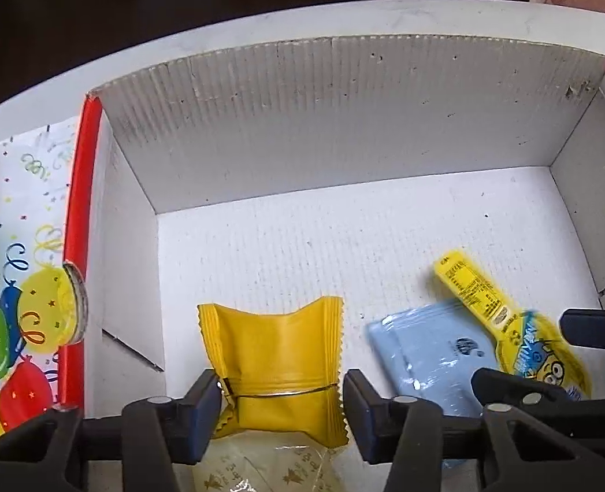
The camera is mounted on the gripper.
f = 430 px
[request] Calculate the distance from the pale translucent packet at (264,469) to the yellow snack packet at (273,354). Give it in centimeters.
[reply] 6 centimeters
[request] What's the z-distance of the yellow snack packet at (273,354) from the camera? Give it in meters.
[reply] 0.15 meters
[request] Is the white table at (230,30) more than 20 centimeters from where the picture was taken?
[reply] yes
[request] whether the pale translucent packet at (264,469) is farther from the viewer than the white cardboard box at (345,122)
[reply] no
